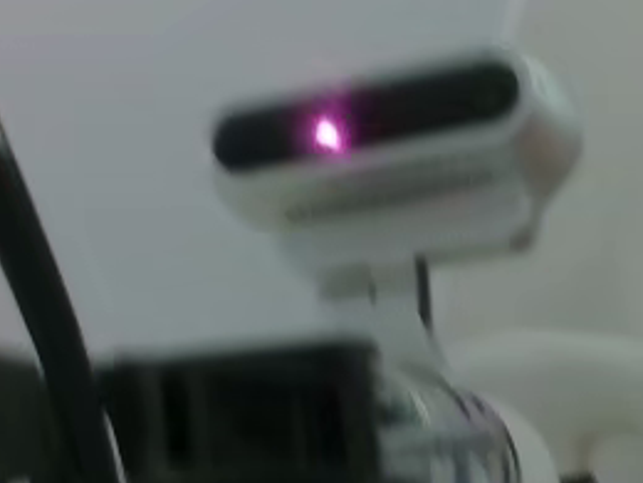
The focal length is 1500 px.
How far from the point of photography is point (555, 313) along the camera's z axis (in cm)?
178.2

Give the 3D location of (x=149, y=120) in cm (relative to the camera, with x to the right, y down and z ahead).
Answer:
(-8.6, -6.1, 77.9)

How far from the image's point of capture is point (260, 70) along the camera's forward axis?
30.59 inches

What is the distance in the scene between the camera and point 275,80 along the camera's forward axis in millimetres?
777

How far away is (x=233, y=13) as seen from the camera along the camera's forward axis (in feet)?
2.557

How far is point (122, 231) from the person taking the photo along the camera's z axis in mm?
776

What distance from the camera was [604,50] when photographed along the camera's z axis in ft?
5.943

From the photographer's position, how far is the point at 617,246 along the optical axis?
1.791m

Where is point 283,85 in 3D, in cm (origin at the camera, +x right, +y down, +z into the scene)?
(-1.9, -7.9, 77.7)

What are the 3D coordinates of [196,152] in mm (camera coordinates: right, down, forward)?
(-63, -45, 776)

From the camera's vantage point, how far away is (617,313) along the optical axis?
1.780m

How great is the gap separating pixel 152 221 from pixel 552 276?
1.077 m

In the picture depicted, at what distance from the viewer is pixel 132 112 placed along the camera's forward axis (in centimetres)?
77.9
